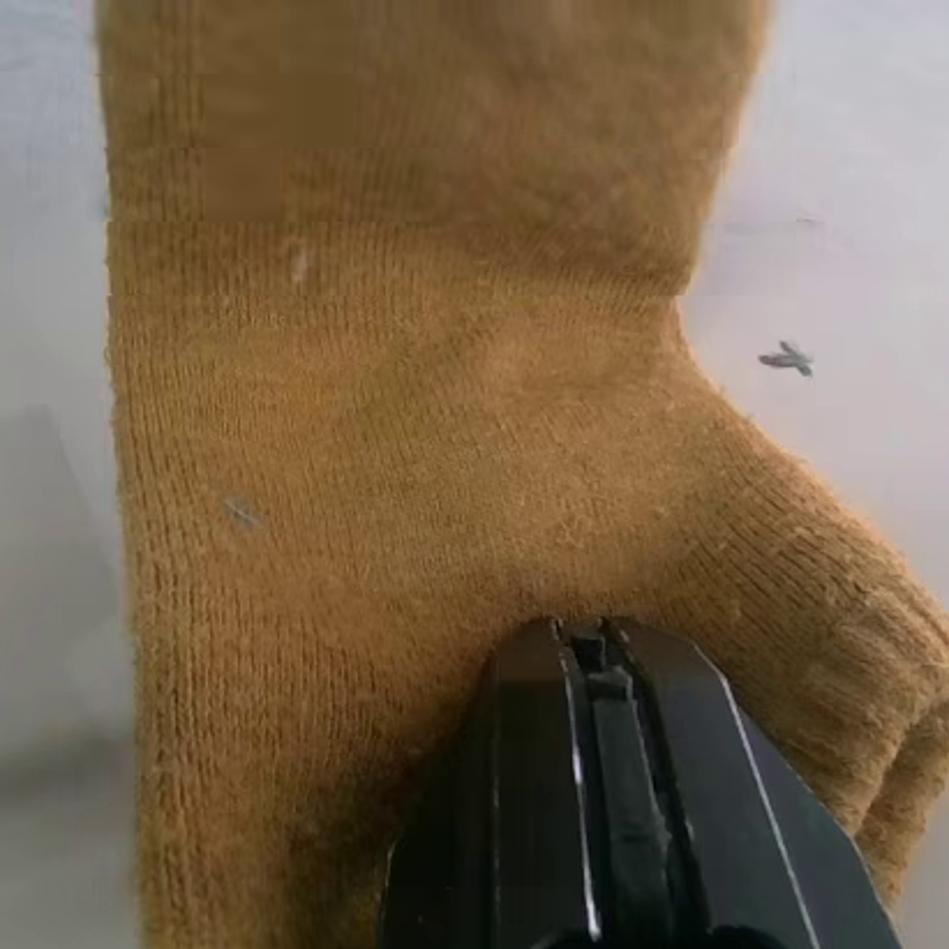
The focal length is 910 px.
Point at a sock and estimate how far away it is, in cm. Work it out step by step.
Location: (421, 421)
Edges: (130, 558), (852, 515)
Span in the image = √((852 - 130)² + (558 - 515)²) = 723 px
Physical span ≈ 7.3 cm
Depth = focal length × physical span / span in the image = 910 × 7.3 / 723 = 9.2 cm
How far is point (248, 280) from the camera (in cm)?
9.5
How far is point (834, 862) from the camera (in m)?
0.062
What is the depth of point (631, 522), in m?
0.102
